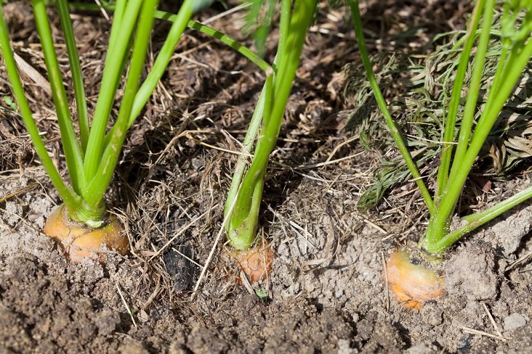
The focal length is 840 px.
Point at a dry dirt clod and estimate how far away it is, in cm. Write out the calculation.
Pixel: (472, 273)
Endpoints: (470, 299), (475, 243)
Apparent size = √((475 − 470)² + (299 − 243)²) = 56 px
Real size ≈ 2.7 cm
Depth = focal length × real size / apparent size = 840 × 2.7 / 56 = 40.5 cm
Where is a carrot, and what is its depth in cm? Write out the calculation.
Pixel: (85, 236)
Endpoints: (44, 227), (127, 246)
Apparent size = √((127 − 44)² + (246 − 227)²) = 85 px
Real size ≈ 4.0 cm
Depth = focal length × real size / apparent size = 840 × 4.0 / 85 = 39.5 cm
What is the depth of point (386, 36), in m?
0.518
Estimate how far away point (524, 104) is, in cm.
40.0
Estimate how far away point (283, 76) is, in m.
0.352
